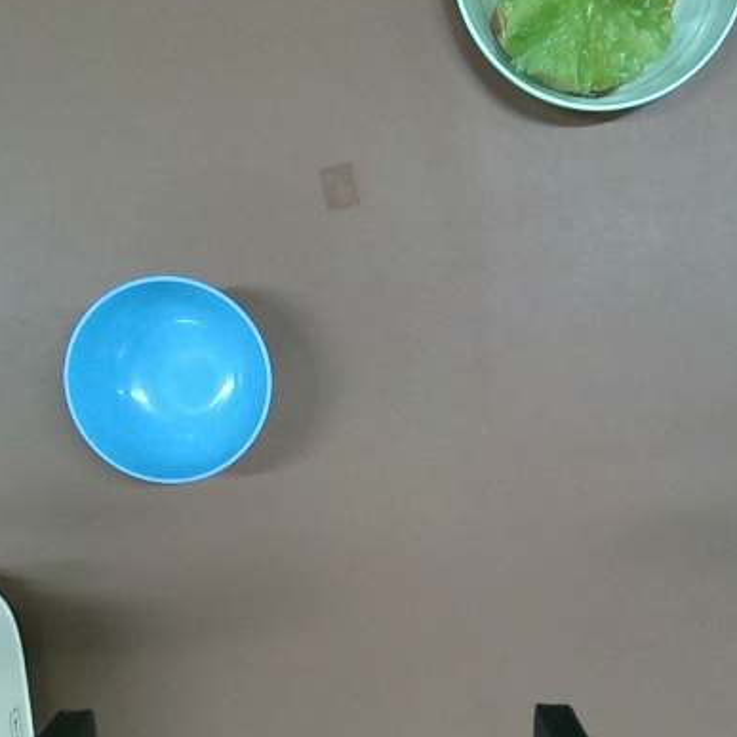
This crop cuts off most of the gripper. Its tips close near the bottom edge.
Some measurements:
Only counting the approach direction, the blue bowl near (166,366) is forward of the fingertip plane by 36.8 centimeters.
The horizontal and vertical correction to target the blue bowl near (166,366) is 13.2 centimeters left and 8.4 centimeters up.
